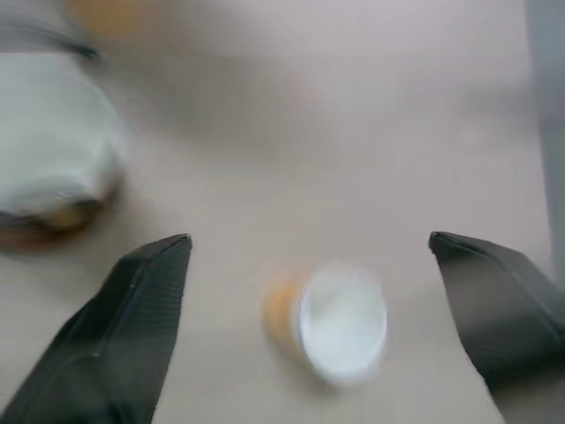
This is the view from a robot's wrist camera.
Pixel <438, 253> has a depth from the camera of 4 inches.
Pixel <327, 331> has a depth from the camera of 10 inches.
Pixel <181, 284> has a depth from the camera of 4 inches.
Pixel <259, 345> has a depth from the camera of 12 inches.
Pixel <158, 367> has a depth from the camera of 3 inches.
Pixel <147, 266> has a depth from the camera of 3 inches.
